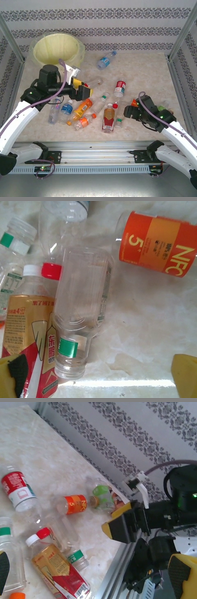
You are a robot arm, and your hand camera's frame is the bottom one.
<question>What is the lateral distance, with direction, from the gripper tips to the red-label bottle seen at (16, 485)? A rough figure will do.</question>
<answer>Left by 19 cm</answer>
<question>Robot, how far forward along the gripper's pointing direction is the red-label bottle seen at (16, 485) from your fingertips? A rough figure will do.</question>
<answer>32 cm</answer>
